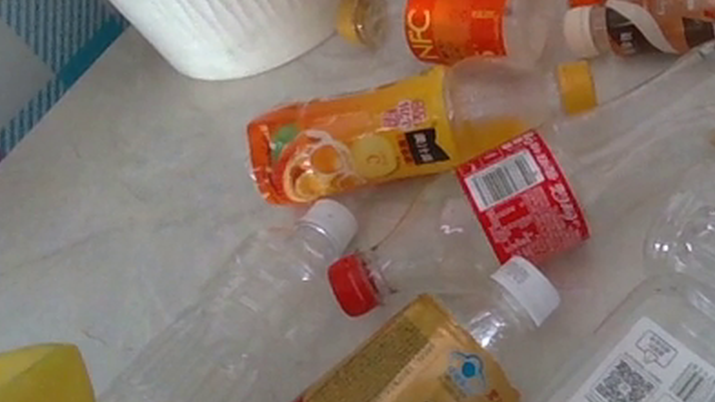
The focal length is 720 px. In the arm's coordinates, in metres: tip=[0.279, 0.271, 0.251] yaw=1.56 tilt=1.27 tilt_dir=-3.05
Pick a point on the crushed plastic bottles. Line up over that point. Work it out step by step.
Crushed plastic bottles: pixel (352, 139)
Spot straight below the gripper: below the image
Error right in the image ≈ -0.114 m
Error up in the image ≈ 0.237 m
Image right, in the arm's axes = (cos(yaw), sin(yaw)) = (cos(1.56), sin(1.56)) = (0.011, 1.000)
Image up, in the arm's axes = (-sin(yaw), cos(yaw)) = (-1.000, 0.011)
Move = error right × image right + error up × image up = -0.114 × (0.011, 1.000) + 0.237 × (-1.000, 0.011) = (-0.238, -0.111) m
Target = tip + move = (0.279, 0.271) + (-0.238, -0.111) = (0.041, 0.160) m
Distance to move = √((-0.238)² + (-0.111)²) = 0.263 m
Lined up before the move (within 0.02 m)? 0.263 ≥ 0.02, so no
